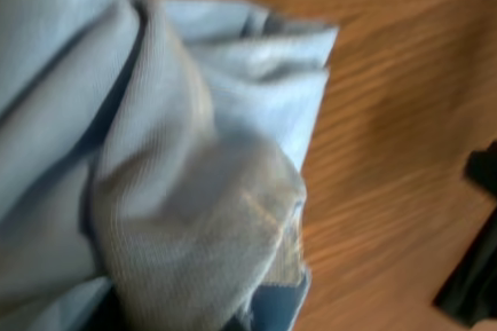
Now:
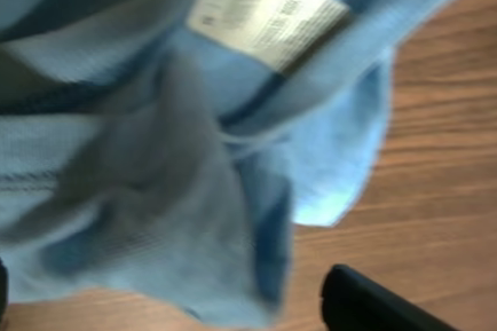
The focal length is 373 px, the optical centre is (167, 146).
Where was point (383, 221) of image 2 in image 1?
[304, 315]
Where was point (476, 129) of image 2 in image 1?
[348, 237]
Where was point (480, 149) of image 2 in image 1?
[352, 248]
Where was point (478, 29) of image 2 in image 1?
[338, 181]
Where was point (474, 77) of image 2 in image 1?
[341, 207]
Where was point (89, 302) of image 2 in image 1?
out of view
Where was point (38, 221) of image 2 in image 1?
out of view
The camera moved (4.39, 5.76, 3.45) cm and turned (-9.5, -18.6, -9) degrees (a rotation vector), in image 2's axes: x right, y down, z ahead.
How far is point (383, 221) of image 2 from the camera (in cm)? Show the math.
Match in image 1: (304, 315)
Lens distortion: small
With the camera's turn undone = (304, 315) rotated by (9.5, 18.6, 9) degrees = (420, 298)
Parallax in y = 298 - 221 = 77 px
Pixels from centre = 298 - 146 = 152 px
Depth = (focal length × move down - pixels from centre × move ahead) / parallax = (373 × 5.76 - 152 × 3.45) / 77 = (2148.48 - 524.4) / 77 = 1624.08 / 77 = 21.1 cm
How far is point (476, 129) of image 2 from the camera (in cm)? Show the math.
Match in image 1: (348, 237)
Lens distortion: too large to triangulate
Depth by eye ≈ 18.0 cm
